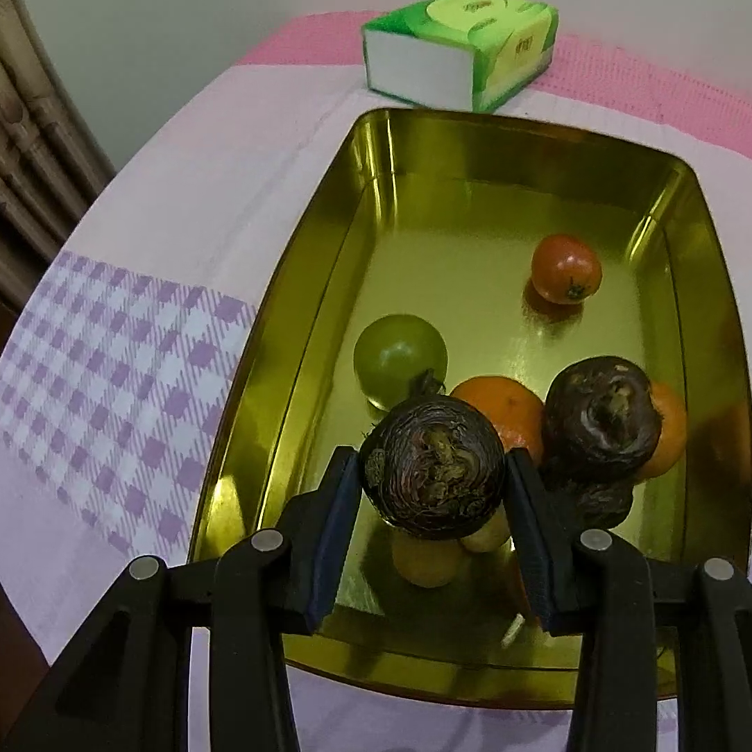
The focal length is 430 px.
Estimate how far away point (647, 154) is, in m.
0.182
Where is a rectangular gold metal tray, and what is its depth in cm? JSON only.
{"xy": [323, 267], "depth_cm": 18.5}
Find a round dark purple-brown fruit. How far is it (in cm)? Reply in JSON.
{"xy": [433, 476], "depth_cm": 10.1}
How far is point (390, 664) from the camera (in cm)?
11.4
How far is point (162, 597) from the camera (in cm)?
5.7
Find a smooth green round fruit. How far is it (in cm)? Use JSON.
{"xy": [398, 357], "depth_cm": 14.7}
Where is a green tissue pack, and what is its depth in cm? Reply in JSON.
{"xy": [470, 45], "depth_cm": 21.1}
